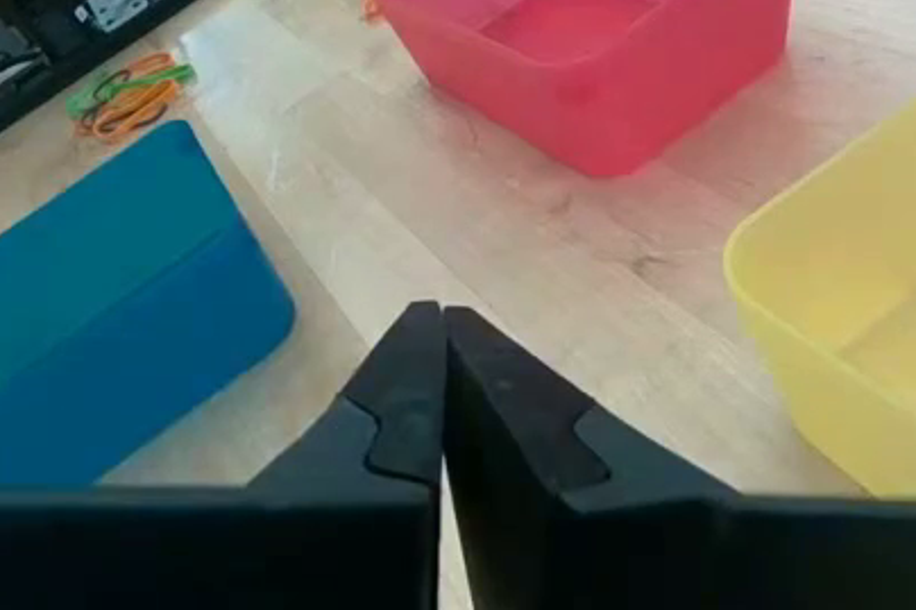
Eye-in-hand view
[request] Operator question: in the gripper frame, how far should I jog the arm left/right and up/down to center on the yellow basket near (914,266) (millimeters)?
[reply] Right by 148 millimetres, down by 37 millimetres
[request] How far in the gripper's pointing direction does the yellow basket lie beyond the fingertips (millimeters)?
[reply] 100 millimetres
